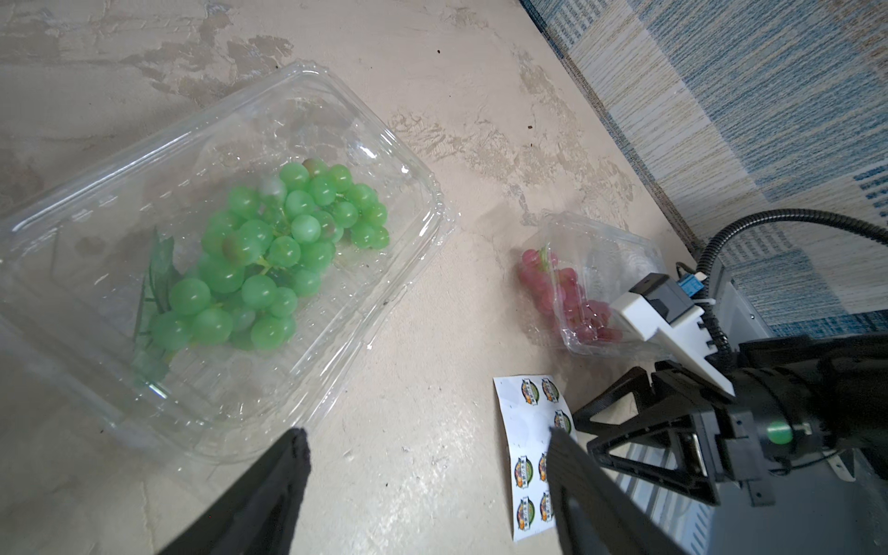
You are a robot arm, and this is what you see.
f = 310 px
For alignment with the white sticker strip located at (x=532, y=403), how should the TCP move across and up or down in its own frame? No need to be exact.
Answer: right by 10 centimetres; down by 15 centimetres
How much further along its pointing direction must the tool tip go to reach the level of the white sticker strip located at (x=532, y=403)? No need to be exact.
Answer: roughly 14 centimetres
